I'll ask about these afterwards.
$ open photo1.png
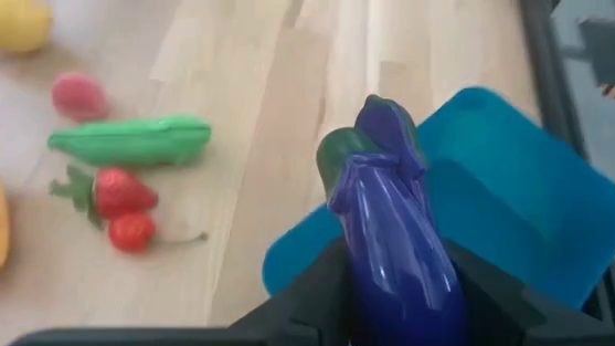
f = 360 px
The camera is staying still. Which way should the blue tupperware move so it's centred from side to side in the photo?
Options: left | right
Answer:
left
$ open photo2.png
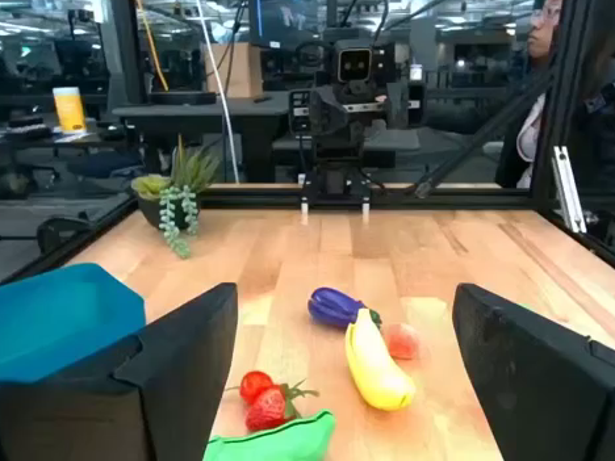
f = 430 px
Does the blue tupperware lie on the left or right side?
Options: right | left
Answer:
left
